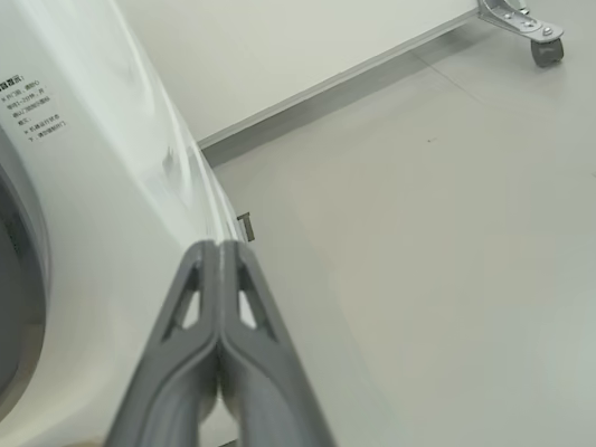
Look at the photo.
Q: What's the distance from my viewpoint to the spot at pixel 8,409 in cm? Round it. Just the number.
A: 41
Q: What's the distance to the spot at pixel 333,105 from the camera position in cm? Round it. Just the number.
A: 113
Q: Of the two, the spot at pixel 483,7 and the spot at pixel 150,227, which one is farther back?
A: spot at pixel 483,7
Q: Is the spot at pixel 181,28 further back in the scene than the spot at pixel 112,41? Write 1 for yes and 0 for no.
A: 1
